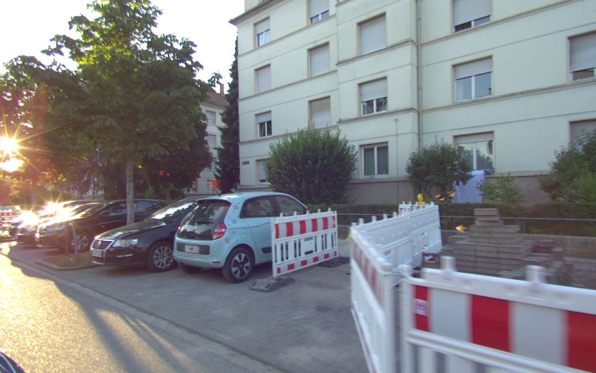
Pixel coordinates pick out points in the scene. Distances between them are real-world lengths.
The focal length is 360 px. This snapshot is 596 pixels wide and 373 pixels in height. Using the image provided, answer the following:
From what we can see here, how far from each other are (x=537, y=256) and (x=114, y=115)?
9.19 metres

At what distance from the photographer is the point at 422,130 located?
655 inches

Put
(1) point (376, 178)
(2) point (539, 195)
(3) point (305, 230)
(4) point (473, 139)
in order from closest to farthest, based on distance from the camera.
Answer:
(3) point (305, 230) → (2) point (539, 195) → (4) point (473, 139) → (1) point (376, 178)

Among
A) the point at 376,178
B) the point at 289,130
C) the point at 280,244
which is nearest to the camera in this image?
the point at 280,244

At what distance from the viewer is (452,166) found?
13707 millimetres

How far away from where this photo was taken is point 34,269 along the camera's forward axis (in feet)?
28.0

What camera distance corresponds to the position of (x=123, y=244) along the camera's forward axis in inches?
280

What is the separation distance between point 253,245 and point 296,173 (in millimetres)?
9326

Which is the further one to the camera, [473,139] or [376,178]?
[376,178]

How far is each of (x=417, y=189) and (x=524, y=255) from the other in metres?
10.6

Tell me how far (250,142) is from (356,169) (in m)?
10.4

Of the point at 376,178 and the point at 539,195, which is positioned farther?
the point at 376,178

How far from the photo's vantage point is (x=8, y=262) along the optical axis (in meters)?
9.93

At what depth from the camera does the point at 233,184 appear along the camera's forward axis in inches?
1195

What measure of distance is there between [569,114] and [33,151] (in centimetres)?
2068

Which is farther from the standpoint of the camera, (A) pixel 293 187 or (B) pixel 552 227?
(A) pixel 293 187

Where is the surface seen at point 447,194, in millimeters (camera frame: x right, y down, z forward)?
(5772, 312, 13878)

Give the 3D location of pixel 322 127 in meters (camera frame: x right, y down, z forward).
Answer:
(1.43, -3.31, 20.83)

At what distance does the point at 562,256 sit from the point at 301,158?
11.2m

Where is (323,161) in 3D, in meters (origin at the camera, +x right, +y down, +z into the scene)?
(1.13, -1.06, 15.62)

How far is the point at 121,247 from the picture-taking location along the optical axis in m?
7.10

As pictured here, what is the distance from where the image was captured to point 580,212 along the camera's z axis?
7.43m

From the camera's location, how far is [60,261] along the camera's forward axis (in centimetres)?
877
